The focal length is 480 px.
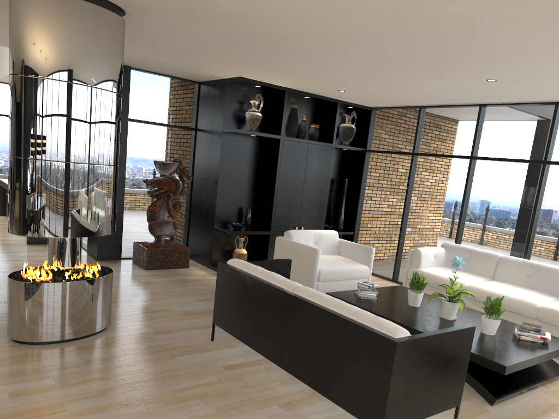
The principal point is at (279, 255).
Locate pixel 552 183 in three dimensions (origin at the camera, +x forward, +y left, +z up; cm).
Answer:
(583, -330, 87)

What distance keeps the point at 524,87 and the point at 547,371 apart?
9.63ft

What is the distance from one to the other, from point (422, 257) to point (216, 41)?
11.8 ft

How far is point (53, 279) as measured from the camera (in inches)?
152

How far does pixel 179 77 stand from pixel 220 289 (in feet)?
13.8

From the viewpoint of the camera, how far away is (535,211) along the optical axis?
5.94 meters

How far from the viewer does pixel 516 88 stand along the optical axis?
5204mm

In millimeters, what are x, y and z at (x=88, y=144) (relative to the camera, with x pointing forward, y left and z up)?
(3792, 1506, 872)

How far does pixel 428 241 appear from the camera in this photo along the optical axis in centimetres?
725

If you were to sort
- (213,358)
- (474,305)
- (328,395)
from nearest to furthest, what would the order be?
(328,395) → (213,358) → (474,305)

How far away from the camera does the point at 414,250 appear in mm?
6315

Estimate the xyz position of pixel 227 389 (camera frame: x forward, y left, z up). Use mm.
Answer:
(3531, 382, -980)

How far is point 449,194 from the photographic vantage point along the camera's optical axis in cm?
695

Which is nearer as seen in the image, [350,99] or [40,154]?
[40,154]

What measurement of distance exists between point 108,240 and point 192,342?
329cm

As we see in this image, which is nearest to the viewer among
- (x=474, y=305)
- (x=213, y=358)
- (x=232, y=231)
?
(x=213, y=358)

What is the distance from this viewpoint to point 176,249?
692 cm

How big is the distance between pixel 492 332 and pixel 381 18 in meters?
2.82

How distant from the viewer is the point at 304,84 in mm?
6485

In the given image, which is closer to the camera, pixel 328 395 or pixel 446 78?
pixel 328 395

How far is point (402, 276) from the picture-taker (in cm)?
766

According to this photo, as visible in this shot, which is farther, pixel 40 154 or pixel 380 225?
pixel 380 225

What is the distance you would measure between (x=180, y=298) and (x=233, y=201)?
2.12m
